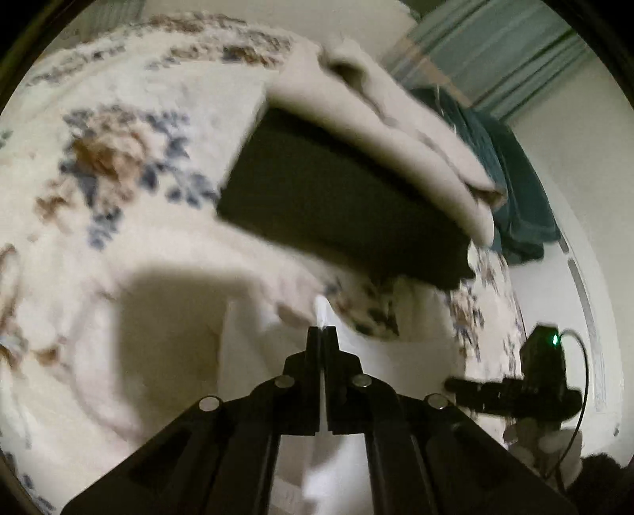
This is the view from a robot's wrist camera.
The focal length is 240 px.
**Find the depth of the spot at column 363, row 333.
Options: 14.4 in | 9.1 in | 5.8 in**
9.1 in

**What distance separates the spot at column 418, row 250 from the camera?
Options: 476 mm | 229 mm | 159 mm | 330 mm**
229 mm

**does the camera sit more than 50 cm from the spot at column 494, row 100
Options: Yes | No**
Yes

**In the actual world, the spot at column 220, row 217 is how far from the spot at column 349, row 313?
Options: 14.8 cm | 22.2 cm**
14.8 cm

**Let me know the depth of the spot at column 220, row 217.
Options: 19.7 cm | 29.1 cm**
19.7 cm

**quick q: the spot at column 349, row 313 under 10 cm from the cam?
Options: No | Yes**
No

